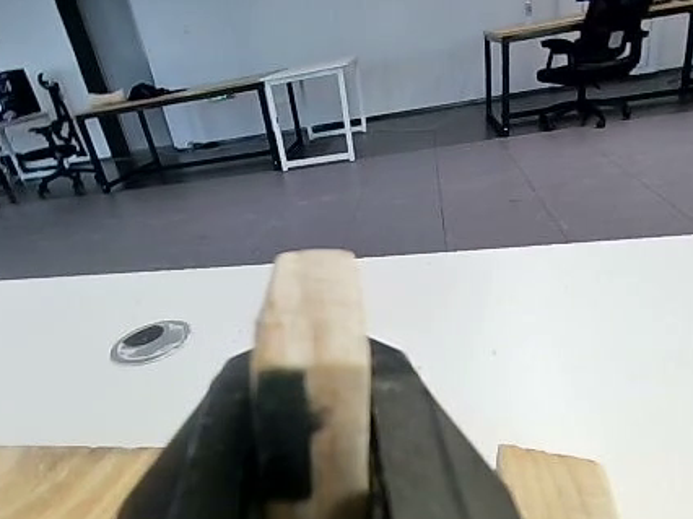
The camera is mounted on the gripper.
Pixel (49, 423) nearer to the lens than pixel (231, 417)? Return JSON. -> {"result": false}
Pixel (547, 357) nearer to the lens than pixel (78, 467)? Return JSON. -> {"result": false}
Pixel (348, 352) nearer to the lens than pixel (459, 259)? Return JSON. -> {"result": true}
